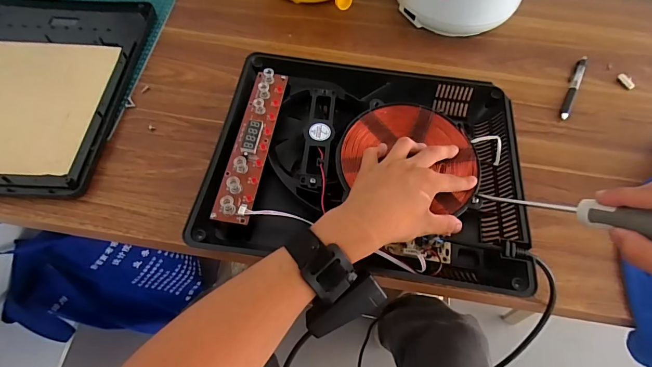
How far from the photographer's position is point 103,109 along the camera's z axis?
1.586 feet

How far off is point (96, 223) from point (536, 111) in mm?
595

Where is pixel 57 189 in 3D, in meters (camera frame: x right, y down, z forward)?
(-0.312, 0.007, 0.423)

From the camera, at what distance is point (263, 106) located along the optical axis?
43.9 centimetres

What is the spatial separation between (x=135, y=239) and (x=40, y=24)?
42.0 centimetres

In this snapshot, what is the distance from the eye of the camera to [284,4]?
623mm

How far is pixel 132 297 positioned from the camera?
0.934 metres

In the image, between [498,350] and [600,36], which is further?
[498,350]

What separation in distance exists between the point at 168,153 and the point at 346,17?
1.199ft

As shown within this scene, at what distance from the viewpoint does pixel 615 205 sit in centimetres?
27.2

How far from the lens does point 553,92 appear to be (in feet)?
1.775

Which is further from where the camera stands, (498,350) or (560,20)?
(498,350)

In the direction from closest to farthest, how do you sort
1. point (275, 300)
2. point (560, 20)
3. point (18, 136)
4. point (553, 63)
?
1. point (275, 300)
2. point (18, 136)
3. point (553, 63)
4. point (560, 20)

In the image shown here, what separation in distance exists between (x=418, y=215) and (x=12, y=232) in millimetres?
821

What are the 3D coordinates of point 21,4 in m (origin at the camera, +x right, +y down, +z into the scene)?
(-0.496, -0.290, 0.591)

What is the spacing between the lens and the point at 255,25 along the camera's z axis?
1.956 ft

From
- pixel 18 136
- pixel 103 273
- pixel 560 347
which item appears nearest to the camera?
pixel 18 136

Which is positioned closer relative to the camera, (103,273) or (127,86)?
(127,86)

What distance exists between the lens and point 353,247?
11.26 inches

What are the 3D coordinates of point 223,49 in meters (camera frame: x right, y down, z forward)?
(-0.159, -0.208, 0.565)

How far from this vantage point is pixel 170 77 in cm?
53.0

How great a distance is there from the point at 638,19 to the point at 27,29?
1.041m

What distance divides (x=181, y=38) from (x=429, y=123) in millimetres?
405
